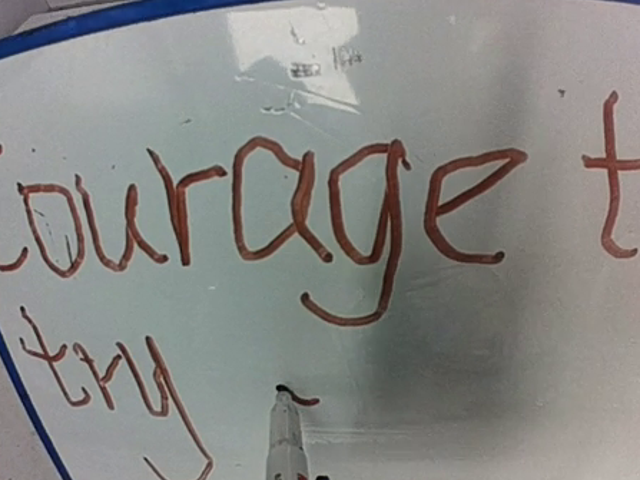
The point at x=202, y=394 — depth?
15.0 cm
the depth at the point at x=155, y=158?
12.0 cm
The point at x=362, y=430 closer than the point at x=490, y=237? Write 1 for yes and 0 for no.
0
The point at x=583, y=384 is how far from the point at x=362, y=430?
6.8 cm
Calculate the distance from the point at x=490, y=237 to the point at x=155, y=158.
8.5 cm
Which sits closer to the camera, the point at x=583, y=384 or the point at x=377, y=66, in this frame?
the point at x=377, y=66
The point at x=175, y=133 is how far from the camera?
11.7 cm
